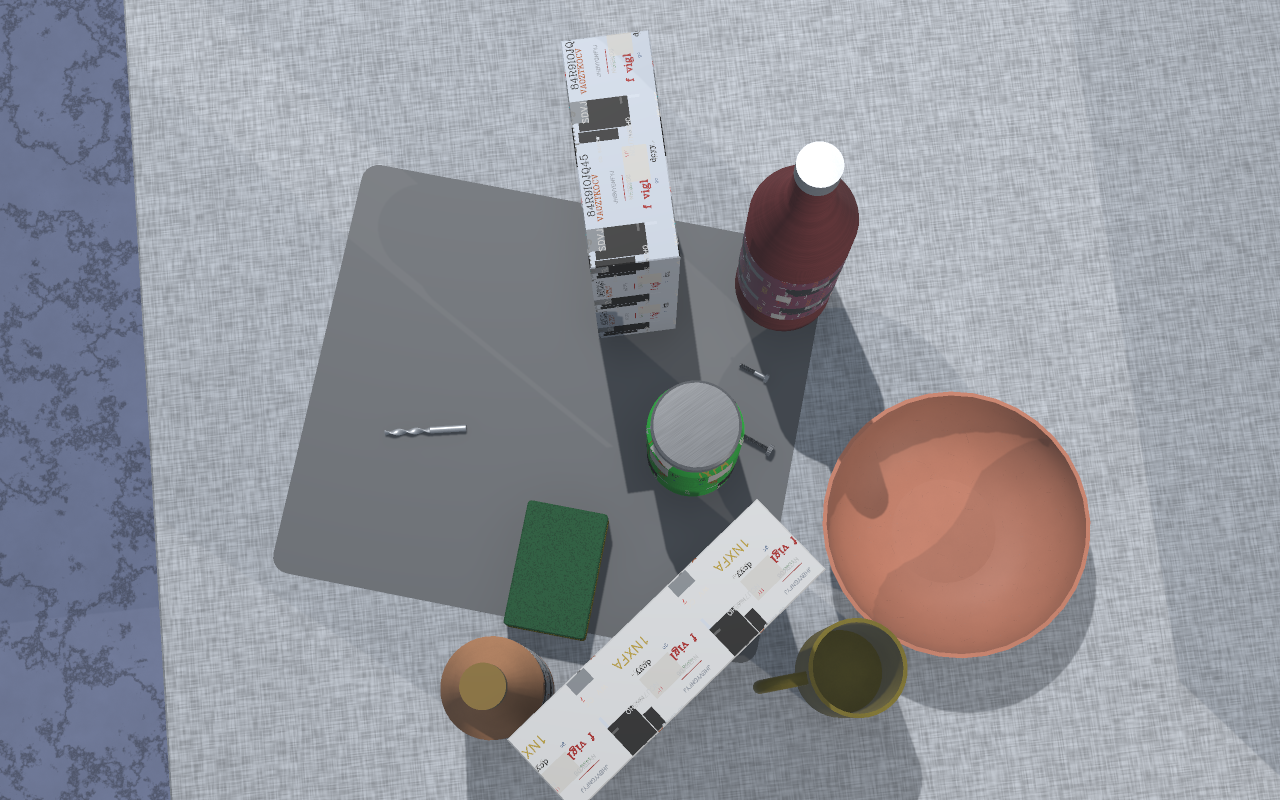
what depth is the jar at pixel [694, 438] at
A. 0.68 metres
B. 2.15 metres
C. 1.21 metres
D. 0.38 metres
C. 1.21 metres
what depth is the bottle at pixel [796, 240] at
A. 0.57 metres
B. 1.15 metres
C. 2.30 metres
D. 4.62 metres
B. 1.15 metres
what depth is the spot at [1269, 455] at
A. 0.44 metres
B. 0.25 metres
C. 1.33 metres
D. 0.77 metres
C. 1.33 metres
